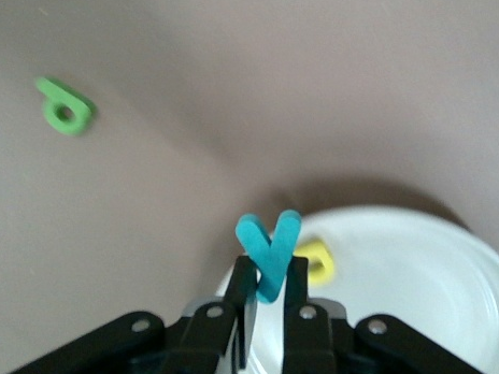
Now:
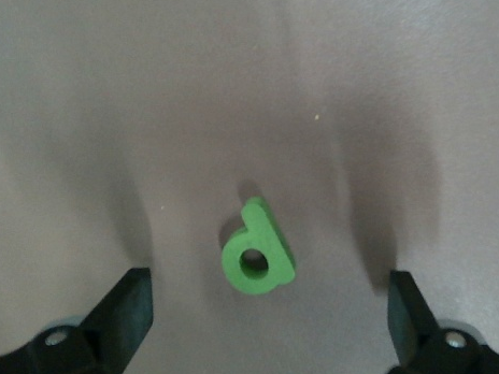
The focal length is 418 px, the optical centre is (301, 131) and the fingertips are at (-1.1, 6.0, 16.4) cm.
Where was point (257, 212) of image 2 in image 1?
[50, 85]
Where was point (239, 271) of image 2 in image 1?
[55, 117]
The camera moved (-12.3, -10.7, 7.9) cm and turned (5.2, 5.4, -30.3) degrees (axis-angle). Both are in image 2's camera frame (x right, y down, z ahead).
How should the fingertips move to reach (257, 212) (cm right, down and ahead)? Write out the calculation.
Same point in image 1: (50, 85)
Lens distortion: small
With the camera's turn undone = (50, 85) rotated by (-5.2, -5.4, 30.3) degrees = (52, -15)
Shift in y = -15 - 212 = -227 px
Pixels from centre = -15 - 131 = -146 px
Depth = (focal length * move down - pixels from centre * move ahead) / shift = (418 * (-10.7) - (-146) * 7.9) / (-227) = (-4472.6 - (-1153.4)) / (-227) = -3319.2 / (-227) = 14.6 cm
Right of the camera = (x - centre x) * depth / focal length = (257 - 301) * 14.6 / 418 = -1.5 cm
Down from the camera = (y - centre y) * depth / focal length = (212 - 131) * 14.6 / 418 = 2.8 cm
Offset = (right, down, depth) - fingertips = (-1.5, 2.8, 14.6) - (-1.1, 6.0, 16.4) = (-0.4, -3.2, -1.8) cm
Would the fingertips close on that exact spot? no
